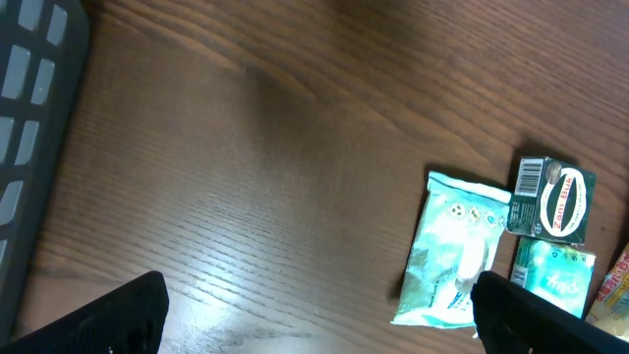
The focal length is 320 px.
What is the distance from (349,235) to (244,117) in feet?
0.414

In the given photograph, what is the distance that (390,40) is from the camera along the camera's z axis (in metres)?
0.259

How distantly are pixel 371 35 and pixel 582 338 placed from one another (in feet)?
0.803

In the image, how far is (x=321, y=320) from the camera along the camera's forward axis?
26.3cm

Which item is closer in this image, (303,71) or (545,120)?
(303,71)

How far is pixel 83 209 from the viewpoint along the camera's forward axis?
237 millimetres

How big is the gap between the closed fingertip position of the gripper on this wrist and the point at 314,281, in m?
0.173

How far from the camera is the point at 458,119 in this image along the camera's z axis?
0.269 meters

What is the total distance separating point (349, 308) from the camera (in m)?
0.265

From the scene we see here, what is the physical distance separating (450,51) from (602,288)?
0.258 meters

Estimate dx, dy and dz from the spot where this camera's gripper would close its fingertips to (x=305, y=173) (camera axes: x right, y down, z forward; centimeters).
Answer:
(-0.9, -3.7, 16.0)

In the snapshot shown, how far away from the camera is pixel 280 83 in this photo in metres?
0.250

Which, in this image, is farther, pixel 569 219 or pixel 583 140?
pixel 583 140

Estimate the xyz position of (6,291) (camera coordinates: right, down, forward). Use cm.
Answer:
(-21.1, 7.7, 21.5)

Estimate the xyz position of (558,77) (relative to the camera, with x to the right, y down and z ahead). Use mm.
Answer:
(213, -89, 278)

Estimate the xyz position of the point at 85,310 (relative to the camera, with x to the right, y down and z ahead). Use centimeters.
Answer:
(-5.1, 3.0, 7.0)

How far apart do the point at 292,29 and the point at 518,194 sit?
227 mm

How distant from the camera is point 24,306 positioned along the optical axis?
23.5 centimetres

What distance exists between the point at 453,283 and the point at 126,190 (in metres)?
0.257

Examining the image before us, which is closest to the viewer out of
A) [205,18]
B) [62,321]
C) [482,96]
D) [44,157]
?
[62,321]

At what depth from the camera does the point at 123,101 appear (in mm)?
237

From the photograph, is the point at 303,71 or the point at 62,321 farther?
the point at 303,71

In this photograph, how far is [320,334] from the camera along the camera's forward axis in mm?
263

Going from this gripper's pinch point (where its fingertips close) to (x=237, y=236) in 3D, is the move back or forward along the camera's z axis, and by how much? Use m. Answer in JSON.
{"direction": "forward", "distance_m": 0.156}

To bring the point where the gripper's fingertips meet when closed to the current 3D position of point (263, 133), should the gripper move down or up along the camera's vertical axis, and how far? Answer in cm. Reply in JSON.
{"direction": "up", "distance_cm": 6.9}

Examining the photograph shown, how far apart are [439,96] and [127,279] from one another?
28.9 centimetres

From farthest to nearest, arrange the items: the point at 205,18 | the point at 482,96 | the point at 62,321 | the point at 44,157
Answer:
the point at 482,96
the point at 205,18
the point at 44,157
the point at 62,321
